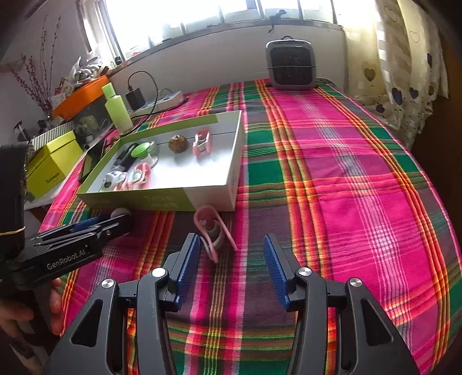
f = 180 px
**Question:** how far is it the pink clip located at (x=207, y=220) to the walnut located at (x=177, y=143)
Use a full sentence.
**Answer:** The real-world distance between the pink clip located at (x=207, y=220) and the walnut located at (x=177, y=143) is approximately 138 mm.

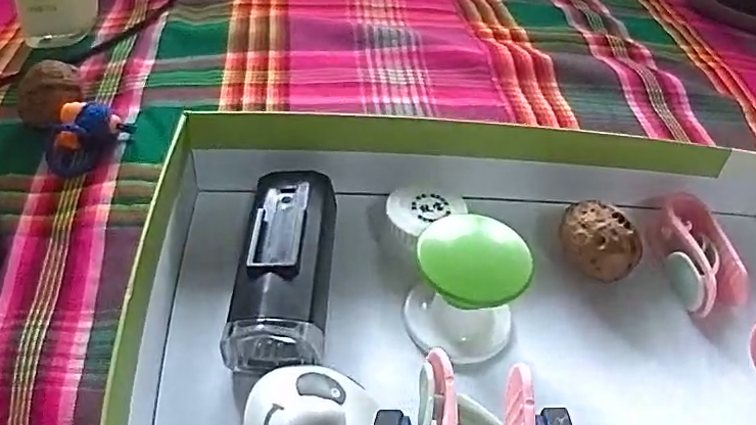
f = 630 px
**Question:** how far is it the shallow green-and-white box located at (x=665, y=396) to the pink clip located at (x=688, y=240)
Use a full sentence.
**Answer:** The real-world distance between the shallow green-and-white box located at (x=665, y=396) and the pink clip located at (x=688, y=240) is approximately 59 mm.

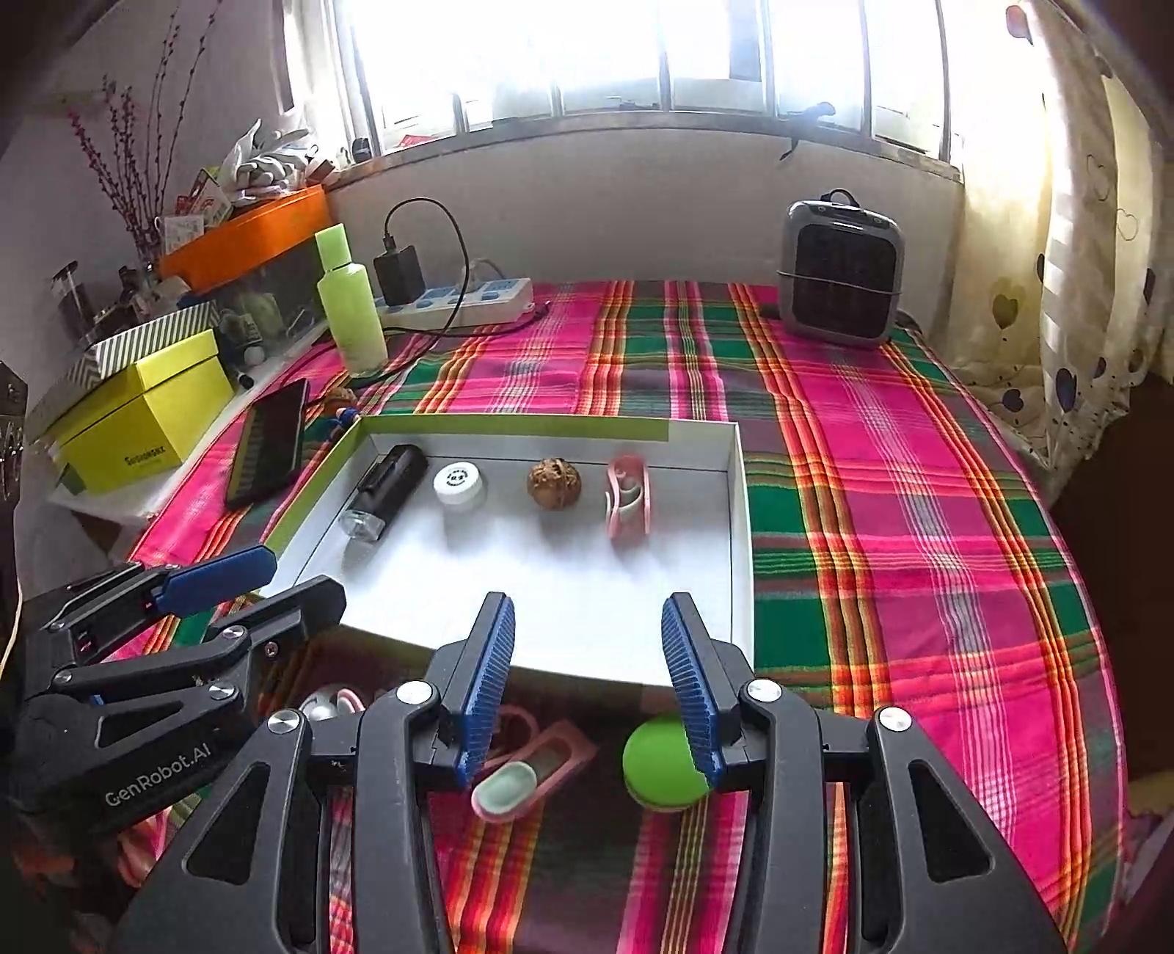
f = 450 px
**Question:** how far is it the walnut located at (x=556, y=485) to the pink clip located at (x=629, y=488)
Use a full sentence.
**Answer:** The real-world distance between the walnut located at (x=556, y=485) and the pink clip located at (x=629, y=488) is approximately 39 mm.

